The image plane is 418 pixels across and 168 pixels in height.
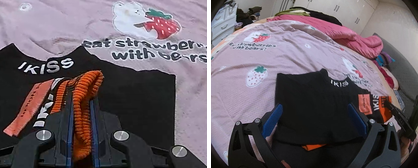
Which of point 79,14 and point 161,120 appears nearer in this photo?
point 161,120

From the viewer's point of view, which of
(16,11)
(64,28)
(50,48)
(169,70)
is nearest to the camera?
(169,70)

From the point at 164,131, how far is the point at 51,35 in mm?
275

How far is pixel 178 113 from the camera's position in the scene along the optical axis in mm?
235

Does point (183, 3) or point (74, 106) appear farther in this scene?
point (183, 3)

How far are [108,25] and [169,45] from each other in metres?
0.13

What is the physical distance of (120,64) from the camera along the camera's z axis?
11.75 inches

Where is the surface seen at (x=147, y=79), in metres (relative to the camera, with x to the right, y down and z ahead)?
(0.059, -0.005, 0.253)

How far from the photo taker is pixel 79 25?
14.91 inches

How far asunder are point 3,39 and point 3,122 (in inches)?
8.17

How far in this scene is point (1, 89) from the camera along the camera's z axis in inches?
10.09

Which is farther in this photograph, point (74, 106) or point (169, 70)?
point (169, 70)

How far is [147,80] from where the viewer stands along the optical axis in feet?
0.82

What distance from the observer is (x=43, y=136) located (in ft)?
0.25

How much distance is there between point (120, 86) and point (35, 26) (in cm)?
24.6

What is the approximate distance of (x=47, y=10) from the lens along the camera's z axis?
1.381 ft

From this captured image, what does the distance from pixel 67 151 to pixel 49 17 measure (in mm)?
389

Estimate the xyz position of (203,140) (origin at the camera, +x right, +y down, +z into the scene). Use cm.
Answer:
(12.4, 7.3, 20.5)

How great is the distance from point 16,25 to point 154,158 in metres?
0.41

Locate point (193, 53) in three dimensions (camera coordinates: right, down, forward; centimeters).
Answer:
(15.8, -4.8, 30.0)

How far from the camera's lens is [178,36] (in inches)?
13.21

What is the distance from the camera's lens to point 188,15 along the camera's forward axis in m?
0.39

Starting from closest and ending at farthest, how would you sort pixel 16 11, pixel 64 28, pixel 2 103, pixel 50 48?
1. pixel 2 103
2. pixel 50 48
3. pixel 64 28
4. pixel 16 11
